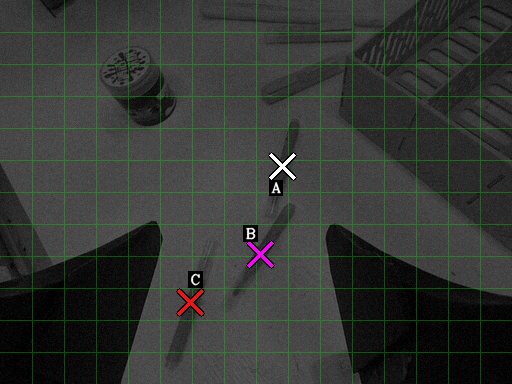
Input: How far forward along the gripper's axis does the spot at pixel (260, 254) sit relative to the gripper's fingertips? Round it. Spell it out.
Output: seven centimetres
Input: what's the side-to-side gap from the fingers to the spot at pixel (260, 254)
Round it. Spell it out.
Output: one centimetre to the right
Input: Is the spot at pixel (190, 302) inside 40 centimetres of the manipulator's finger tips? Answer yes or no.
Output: yes
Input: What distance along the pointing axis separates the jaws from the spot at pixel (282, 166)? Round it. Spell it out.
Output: sixteen centimetres
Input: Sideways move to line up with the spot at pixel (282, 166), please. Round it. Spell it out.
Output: three centimetres to the right
